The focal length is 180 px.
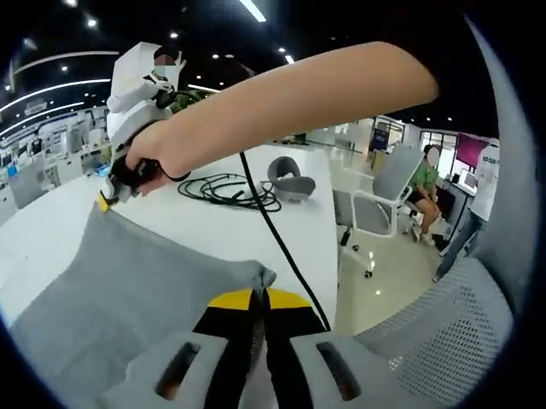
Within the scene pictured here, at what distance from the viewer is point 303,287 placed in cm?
23.8

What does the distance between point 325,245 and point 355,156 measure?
5.647 m

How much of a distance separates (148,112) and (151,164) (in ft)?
0.232

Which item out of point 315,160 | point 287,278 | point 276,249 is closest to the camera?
point 287,278

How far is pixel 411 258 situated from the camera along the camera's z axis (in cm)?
148.5

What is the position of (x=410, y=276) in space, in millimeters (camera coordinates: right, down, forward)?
(1416, 679, 1254)

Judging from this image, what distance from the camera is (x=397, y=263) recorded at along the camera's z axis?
1.427 m

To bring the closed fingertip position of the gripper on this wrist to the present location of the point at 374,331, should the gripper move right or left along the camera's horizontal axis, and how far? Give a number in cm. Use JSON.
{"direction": "right", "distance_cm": 12.0}

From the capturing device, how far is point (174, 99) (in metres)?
0.163

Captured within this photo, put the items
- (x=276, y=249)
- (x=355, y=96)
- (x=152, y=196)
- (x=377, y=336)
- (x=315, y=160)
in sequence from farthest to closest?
(x=315, y=160) → (x=152, y=196) → (x=276, y=249) → (x=377, y=336) → (x=355, y=96)

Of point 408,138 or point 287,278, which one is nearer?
point 287,278

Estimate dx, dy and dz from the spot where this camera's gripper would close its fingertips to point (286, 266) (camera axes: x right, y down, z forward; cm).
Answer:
(3.4, 4.3, 15.2)

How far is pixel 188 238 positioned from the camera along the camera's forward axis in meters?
0.310

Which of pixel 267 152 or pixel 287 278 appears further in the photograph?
pixel 267 152

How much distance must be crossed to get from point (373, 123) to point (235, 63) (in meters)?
4.613

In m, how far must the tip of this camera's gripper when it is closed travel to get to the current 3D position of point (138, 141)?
0.166

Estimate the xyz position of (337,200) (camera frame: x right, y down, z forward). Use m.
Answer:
(0.490, -0.046, 1.186)

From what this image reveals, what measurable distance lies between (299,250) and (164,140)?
27.3 cm

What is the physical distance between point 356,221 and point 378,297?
71.8 centimetres

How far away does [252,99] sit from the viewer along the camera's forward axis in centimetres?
10.0

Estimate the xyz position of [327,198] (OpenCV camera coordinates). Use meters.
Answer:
(0.189, -0.026, 0.542)

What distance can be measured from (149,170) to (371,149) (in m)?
6.257

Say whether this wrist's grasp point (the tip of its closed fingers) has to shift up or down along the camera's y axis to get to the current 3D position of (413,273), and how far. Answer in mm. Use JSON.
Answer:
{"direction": "down", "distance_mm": 618}

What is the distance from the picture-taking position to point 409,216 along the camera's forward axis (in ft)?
6.956

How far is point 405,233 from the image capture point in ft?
6.322

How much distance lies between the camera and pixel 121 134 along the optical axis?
132mm

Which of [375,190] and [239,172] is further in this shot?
[375,190]
